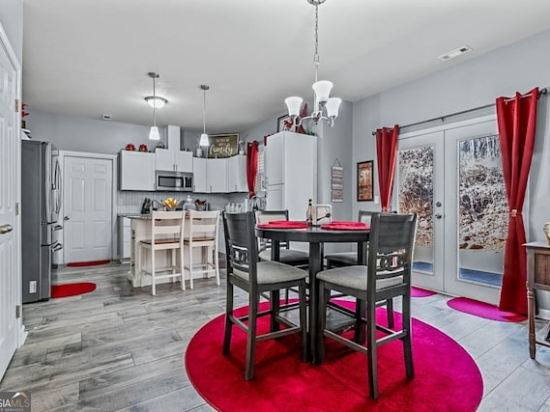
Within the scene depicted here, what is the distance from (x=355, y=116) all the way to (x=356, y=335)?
3.53 metres

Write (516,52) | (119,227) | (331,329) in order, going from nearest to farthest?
(331,329) < (516,52) < (119,227)

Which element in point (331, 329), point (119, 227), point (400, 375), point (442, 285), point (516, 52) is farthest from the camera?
point (119, 227)

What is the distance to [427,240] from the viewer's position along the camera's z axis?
4015 mm

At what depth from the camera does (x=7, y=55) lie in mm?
2066

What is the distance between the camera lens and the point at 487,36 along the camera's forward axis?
3.03 meters

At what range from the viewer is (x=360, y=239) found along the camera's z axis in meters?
1.97

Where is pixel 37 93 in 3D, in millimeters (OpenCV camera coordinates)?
(-3515, -1675, 4730)

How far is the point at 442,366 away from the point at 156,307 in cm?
262

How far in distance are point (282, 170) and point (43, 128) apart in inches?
175

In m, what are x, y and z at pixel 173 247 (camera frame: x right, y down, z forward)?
(-1.27, 0.52, 3.99)

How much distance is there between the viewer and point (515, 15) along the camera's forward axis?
8.87ft

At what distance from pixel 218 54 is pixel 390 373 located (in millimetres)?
3414

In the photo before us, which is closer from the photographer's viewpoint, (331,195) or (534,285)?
(534,285)

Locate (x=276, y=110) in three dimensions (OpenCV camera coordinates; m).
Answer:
(0.04, -1.68, 5.56)

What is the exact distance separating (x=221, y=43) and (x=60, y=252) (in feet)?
15.7

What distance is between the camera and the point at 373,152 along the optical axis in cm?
462

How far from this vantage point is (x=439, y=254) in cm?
387

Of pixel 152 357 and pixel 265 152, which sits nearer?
pixel 152 357

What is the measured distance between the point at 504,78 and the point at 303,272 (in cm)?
301

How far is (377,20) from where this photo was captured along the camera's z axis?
2809 millimetres

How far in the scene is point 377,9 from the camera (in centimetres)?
264

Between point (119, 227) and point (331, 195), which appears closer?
point (331, 195)
